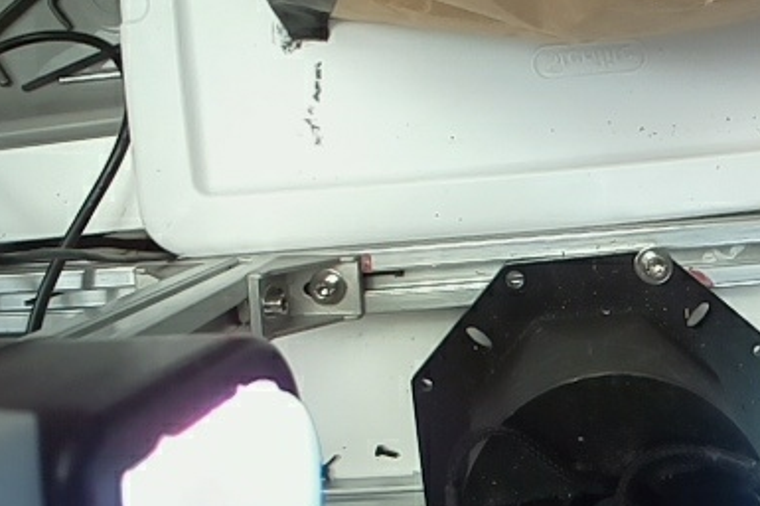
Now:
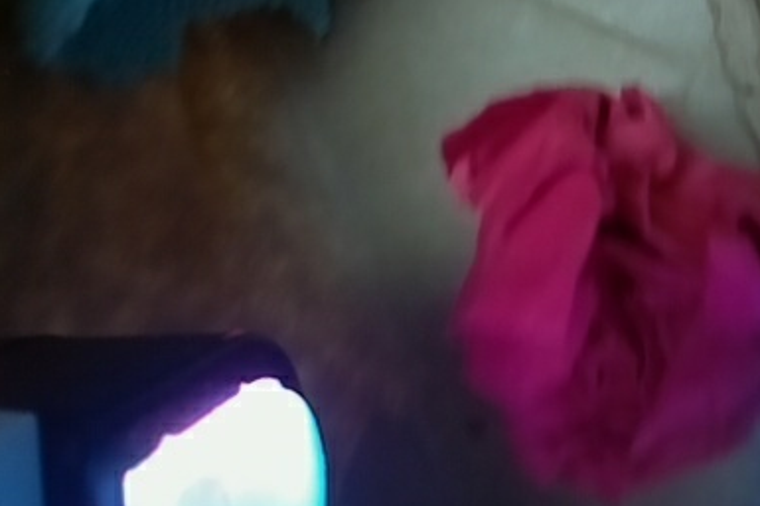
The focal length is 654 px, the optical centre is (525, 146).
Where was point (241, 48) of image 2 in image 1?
out of view
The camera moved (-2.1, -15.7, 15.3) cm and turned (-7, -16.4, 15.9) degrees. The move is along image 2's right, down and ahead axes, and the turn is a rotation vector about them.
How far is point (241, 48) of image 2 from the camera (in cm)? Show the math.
Match in image 1: out of view, so can't triangulate
Depth ≈ 12.9 cm
